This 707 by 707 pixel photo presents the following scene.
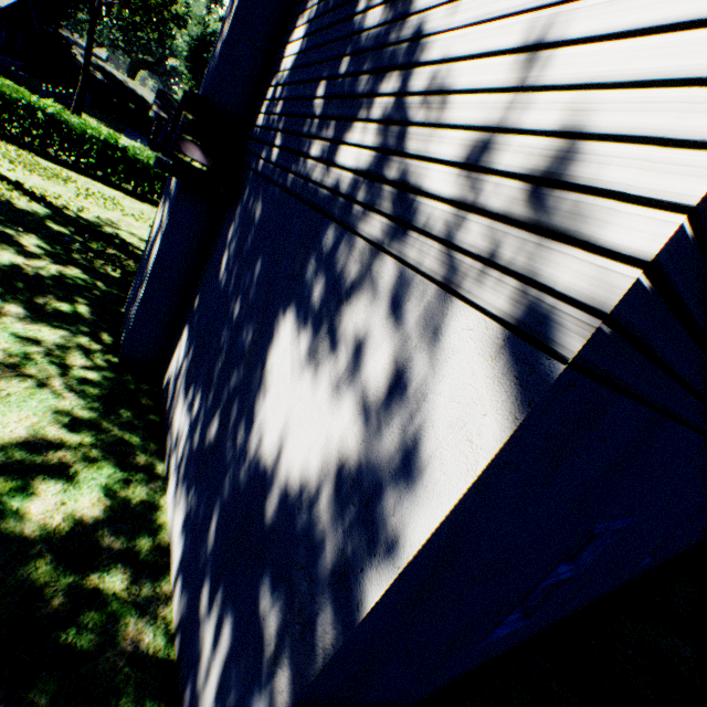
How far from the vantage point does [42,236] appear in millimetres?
7953

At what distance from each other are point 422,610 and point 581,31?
2.62 m

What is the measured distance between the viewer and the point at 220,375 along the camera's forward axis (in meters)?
3.56

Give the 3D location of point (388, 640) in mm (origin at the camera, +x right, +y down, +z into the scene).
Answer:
(180, 1483, 1829)

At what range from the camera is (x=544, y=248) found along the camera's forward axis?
124cm

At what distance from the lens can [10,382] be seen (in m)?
4.28

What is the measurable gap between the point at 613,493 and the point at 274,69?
5.88m

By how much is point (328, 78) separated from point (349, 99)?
67 cm

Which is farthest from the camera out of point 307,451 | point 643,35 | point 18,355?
point 18,355

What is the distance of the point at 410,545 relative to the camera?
1390 millimetres

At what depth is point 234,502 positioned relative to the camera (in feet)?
8.73

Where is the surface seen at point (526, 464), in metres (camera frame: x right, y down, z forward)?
(0.68, 0.44, 1.39)

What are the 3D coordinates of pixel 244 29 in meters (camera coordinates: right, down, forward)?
(-1.40, -4.16, 4.54)

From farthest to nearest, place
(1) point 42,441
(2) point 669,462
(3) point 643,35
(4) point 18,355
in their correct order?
(4) point 18,355, (1) point 42,441, (2) point 669,462, (3) point 643,35

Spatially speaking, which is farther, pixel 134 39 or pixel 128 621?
pixel 134 39

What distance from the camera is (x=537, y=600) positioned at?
11.9 ft

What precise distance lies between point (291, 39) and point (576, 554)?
662 centimetres

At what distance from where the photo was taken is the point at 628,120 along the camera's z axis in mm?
1122

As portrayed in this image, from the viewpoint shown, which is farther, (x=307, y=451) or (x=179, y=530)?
(x=179, y=530)

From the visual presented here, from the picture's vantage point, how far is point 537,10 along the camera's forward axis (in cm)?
150

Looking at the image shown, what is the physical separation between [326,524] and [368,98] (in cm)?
275

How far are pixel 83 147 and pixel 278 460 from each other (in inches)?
729

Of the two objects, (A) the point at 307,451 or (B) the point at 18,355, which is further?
(B) the point at 18,355
